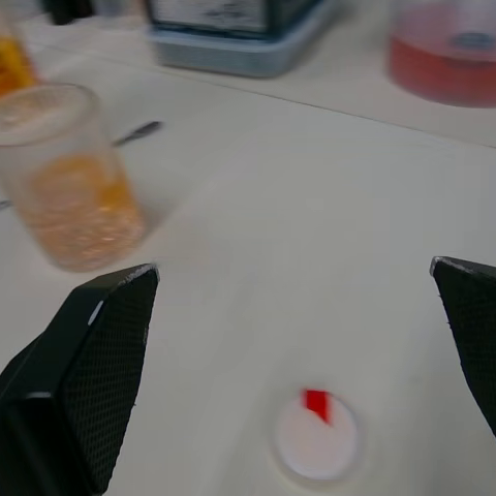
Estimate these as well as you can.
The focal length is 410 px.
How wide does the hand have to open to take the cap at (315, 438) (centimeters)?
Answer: Roughly 3.8 centimeters
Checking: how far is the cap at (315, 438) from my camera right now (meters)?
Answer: Roughly 0.178 meters
